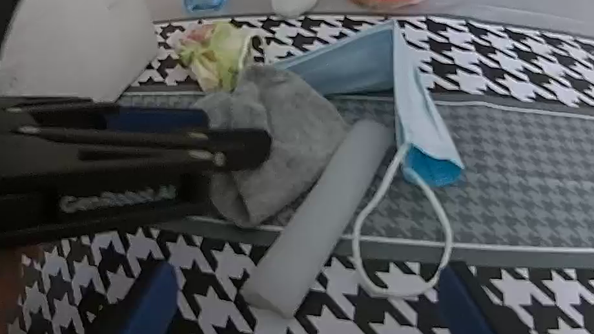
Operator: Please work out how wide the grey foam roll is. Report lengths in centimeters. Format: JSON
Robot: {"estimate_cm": 2.2}
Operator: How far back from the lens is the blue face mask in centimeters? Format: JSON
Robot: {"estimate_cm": 22.5}
